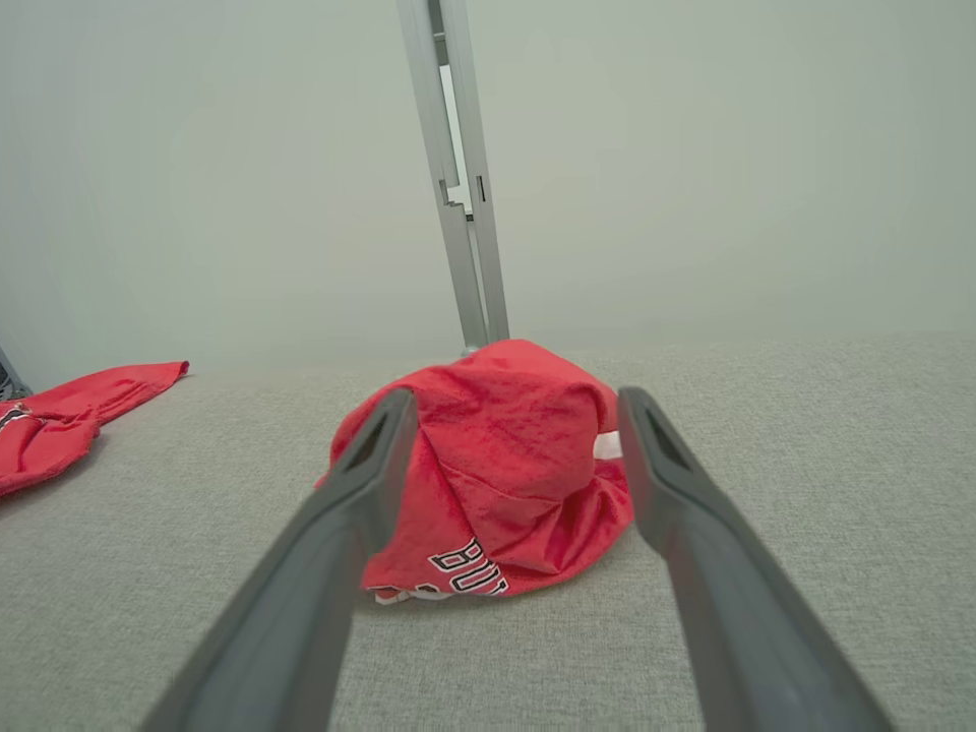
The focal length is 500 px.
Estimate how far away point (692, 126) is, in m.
0.63
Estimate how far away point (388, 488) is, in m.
0.09
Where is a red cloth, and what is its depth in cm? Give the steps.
Position in the image: (513, 514)
Edge pixels: (456, 362), (515, 593)
Size in pixels = sqrt((515 - 456)**2 + (593 - 362)**2) = 238 px
True size ~ 11.2 cm
Depth = focal length * true size / size in pixels = 500 * 11.2 / 238 = 23.5 cm
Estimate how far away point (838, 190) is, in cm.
63.4
